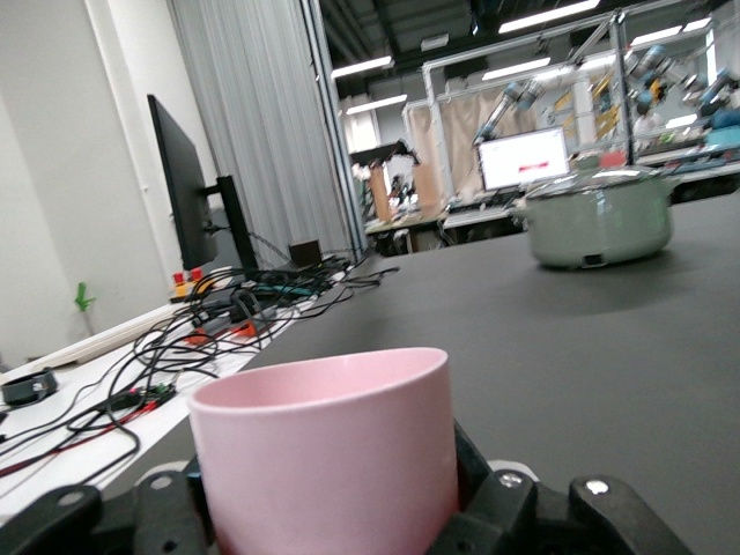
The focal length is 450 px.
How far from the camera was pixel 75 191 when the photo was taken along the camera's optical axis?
230.1cm

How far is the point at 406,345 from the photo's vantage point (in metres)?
0.602

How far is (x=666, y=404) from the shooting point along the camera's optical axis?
340 mm

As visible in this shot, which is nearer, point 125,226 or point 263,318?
point 263,318

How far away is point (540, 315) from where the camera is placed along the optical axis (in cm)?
60.7

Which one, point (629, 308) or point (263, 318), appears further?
point (263, 318)

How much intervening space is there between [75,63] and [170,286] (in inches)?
45.96

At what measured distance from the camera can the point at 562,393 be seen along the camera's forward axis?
388 millimetres

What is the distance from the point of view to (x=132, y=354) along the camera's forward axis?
0.902m

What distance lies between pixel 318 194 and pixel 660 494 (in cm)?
250.4

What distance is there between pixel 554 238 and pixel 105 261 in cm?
233.4

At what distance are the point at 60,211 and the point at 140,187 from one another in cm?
50.4

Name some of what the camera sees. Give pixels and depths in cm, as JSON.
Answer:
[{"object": "cup", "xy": [324, 452], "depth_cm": 9.3}]

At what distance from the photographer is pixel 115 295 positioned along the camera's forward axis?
7.815 ft

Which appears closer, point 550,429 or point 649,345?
point 550,429

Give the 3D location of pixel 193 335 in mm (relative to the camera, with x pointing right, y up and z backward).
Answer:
(-353, -105, -875)

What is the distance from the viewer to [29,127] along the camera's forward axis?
2273 millimetres

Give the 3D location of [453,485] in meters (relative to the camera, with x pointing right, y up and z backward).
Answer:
(0.020, -0.051, -0.112)
